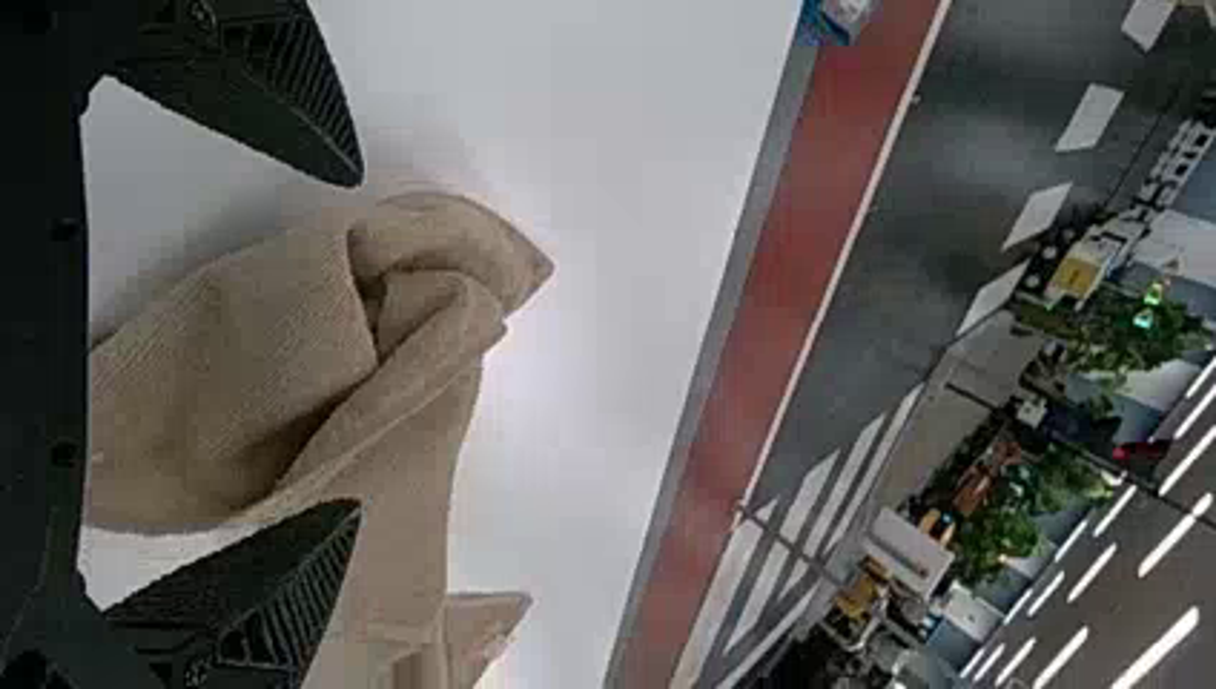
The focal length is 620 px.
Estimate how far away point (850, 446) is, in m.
5.088
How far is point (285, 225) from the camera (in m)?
0.281
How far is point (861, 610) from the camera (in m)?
7.976
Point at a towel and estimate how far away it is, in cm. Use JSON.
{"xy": [285, 383], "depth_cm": 28.2}
